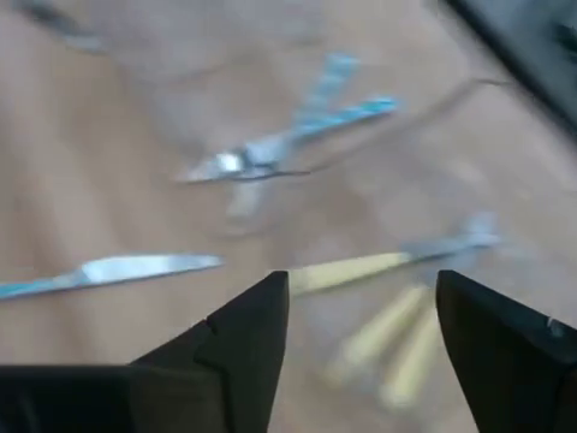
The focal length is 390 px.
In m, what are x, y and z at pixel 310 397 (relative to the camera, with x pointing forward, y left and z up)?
(0.269, -0.016, -0.126)

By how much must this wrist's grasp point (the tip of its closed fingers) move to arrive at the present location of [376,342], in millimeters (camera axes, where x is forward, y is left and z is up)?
(174, -44, -74)

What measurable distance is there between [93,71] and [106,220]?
14.0cm

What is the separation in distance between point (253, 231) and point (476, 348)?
9.67 inches

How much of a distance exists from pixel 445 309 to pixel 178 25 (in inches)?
15.33

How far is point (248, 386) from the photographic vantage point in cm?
7.1

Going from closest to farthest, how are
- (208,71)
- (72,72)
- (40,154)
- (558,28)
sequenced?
1. (40,154)
2. (72,72)
3. (208,71)
4. (558,28)

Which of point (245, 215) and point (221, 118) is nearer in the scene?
point (245, 215)

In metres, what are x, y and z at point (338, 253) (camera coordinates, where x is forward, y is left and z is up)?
(0.324, -0.042, -0.031)

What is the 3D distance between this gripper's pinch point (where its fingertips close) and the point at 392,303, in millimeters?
222

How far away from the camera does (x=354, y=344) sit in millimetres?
279

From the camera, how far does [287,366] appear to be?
275 millimetres

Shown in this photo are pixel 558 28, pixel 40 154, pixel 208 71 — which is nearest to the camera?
pixel 40 154

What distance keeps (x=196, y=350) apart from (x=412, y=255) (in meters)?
0.303

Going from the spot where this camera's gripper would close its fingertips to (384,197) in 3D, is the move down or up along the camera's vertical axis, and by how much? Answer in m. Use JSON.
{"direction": "up", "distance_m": 0.036}

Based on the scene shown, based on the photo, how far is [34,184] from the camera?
293mm

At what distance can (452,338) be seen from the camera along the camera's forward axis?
9.2 cm

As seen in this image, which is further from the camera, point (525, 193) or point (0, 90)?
point (525, 193)

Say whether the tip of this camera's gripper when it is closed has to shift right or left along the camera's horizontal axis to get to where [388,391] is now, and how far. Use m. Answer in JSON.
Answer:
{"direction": "right", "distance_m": 0.050}

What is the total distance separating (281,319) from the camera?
9.4cm

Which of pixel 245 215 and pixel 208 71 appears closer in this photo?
pixel 245 215

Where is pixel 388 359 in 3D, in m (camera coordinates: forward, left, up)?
(0.277, -0.073, -0.104)

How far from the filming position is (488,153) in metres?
0.419

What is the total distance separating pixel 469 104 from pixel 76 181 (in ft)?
1.359

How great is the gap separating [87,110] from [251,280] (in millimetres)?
192

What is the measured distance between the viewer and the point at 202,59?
0.379 metres

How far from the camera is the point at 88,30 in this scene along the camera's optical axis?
363 millimetres
